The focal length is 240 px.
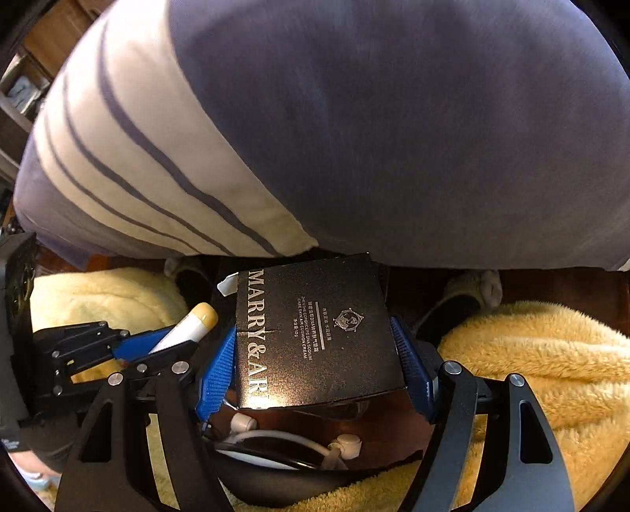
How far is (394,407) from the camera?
36.7 centimetres

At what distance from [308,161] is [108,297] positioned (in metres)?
0.37

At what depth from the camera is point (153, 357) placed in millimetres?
115

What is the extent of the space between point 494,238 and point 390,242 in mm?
77

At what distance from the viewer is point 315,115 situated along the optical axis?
0.07 m

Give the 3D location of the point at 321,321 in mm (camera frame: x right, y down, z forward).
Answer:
(3, 27, 103)

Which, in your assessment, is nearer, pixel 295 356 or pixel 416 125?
pixel 416 125

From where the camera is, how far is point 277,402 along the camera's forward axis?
83mm

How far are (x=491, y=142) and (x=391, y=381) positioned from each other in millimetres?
98

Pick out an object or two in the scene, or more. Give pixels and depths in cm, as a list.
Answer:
- black carton (310, 331): 10.1 cm

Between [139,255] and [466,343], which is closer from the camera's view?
[466,343]

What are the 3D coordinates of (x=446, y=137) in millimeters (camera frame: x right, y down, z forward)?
(45, -41, 66)

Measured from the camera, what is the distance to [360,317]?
0.338 ft

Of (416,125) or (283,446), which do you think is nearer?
(416,125)

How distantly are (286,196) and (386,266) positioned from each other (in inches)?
5.58

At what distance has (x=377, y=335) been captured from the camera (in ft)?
0.32

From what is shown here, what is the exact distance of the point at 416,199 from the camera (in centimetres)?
10.8

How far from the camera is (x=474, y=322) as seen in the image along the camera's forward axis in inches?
9.17
